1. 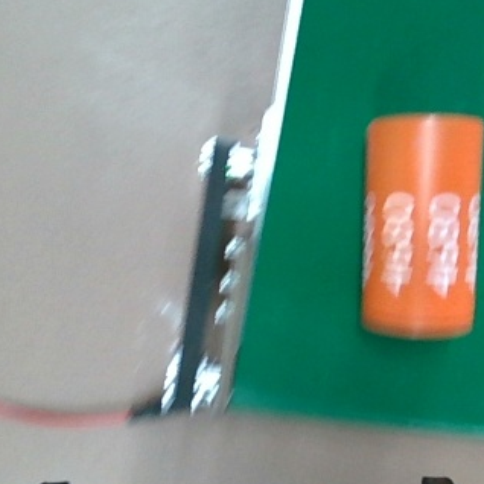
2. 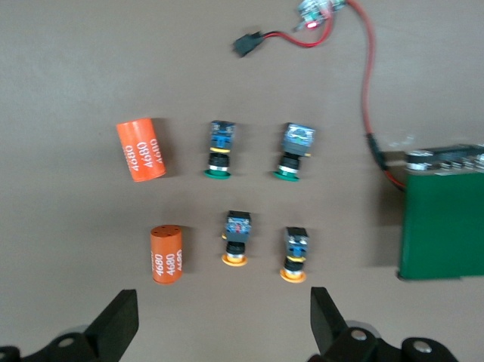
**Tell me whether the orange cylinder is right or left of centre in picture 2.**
left

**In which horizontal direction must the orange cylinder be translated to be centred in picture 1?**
left

